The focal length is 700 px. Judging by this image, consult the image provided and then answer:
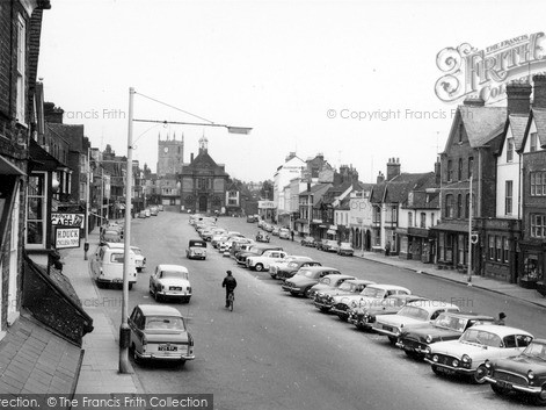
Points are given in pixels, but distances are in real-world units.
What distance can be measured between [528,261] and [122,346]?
31828mm

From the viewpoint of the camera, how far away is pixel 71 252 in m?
52.0

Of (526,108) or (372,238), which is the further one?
(372,238)

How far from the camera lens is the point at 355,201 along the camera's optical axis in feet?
258

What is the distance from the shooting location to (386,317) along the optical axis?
23.7m

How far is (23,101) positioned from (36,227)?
5.21 m

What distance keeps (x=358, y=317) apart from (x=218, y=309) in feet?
21.0

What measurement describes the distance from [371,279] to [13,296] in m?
33.3

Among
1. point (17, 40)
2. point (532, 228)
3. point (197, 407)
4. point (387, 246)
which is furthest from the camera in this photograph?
point (387, 246)

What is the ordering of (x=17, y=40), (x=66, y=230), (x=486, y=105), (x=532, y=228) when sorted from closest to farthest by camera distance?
(x=17, y=40)
(x=66, y=230)
(x=532, y=228)
(x=486, y=105)

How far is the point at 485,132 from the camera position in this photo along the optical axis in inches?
2087

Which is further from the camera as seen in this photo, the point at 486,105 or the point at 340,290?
the point at 486,105

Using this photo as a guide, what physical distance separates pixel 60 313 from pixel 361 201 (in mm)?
64134

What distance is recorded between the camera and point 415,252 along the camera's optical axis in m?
63.8

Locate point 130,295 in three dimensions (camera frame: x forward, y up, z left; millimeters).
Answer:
(31428, -4096, 6457)

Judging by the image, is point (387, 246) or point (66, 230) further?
point (387, 246)

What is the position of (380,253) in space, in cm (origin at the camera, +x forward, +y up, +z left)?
(7066, -489, -1081)

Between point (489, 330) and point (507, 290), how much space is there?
75.8 feet

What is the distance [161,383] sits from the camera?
17000 millimetres

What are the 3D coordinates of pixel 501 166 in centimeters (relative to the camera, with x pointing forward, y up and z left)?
(4954, 268, -1596)

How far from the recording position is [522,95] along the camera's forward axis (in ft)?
162

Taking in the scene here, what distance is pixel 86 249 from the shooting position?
156 feet

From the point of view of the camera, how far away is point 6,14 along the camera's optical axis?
10.5 m
